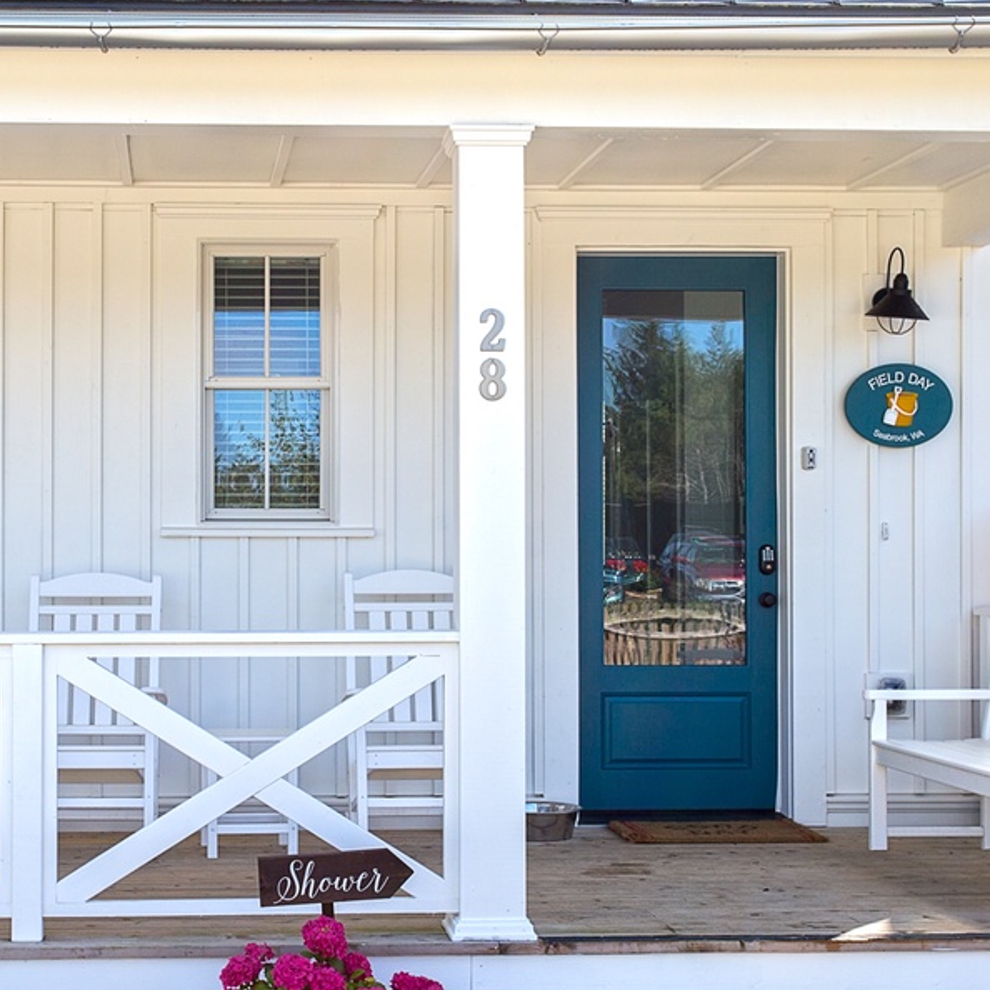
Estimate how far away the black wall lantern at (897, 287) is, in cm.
657.0
